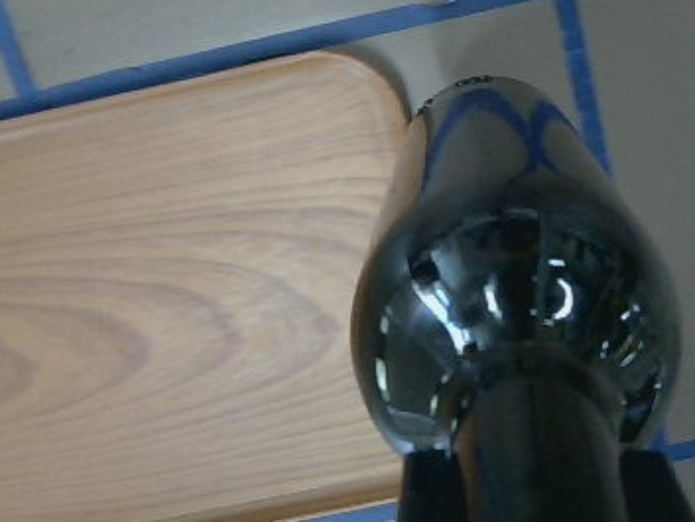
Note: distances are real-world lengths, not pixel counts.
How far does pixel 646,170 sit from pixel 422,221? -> 24.4 cm.
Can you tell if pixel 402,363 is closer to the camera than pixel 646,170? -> Yes.
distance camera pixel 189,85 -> 41.3 cm.
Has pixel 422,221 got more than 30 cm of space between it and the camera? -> No.
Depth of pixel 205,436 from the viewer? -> 47.5 cm.
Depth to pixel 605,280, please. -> 18.3 cm.
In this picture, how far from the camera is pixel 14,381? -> 47.4 cm.
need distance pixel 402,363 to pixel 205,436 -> 30.5 cm.
